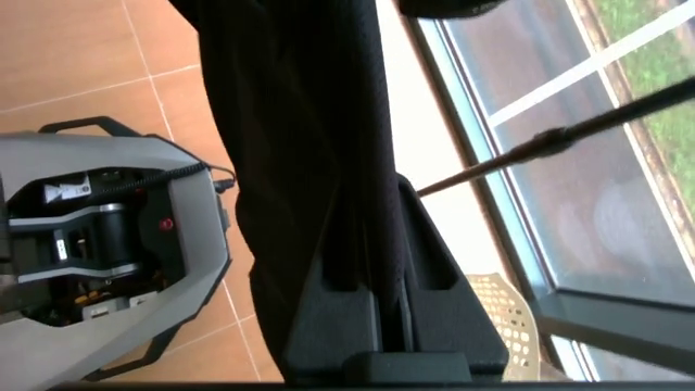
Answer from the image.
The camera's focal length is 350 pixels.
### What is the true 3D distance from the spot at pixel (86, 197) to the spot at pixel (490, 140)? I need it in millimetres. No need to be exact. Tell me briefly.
Just about 1224 millimetres.

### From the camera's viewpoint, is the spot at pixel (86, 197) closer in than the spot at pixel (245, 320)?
yes

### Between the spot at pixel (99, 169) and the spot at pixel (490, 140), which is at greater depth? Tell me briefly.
The spot at pixel (490, 140) sits farther back.

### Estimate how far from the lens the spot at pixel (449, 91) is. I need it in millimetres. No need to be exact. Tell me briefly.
That's 1243 millimetres.

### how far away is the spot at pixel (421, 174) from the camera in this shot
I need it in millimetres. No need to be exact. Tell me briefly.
About 1201 millimetres.

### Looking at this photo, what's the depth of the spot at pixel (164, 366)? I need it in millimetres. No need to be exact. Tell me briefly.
Roughly 977 millimetres.

